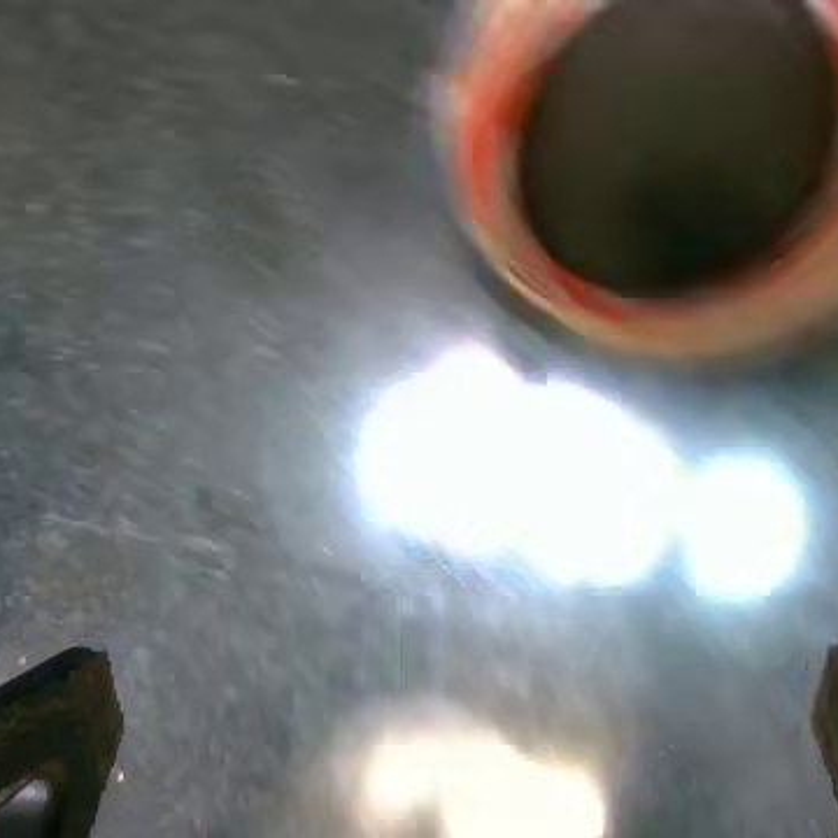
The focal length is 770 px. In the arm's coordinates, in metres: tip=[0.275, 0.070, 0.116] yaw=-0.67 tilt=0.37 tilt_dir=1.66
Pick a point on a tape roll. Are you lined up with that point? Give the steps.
Tape roll: at (694, 161)
Going straight down, the gripper lands at: (583, 448)
Offset right in the image ≈ 0.023 m
Offset up in the image ≈ 0.074 m
Image right, in the arm's axes = (cos(yaw), sin(yaw)) = (cos(-0.67), sin(-0.67)) = (0.784, -0.621)
Image up, in the arm's axes = (-sin(yaw), cos(yaw)) = (0.621, 0.784)
Move = offset right * image right + offset up * image up = 0.023 * (0.784, -0.621) + 0.074 * (0.621, 0.784) = (0.064, 0.044) m
Target = tip + move = (0.275, 0.070) + (0.064, 0.044) = (0.339, 0.114) m
Length of the move = sqrt(0.064^2 + 0.044^2) = 0.078 m
Lined up (within 0.02 m)? 0.078 >= 0.02, so no
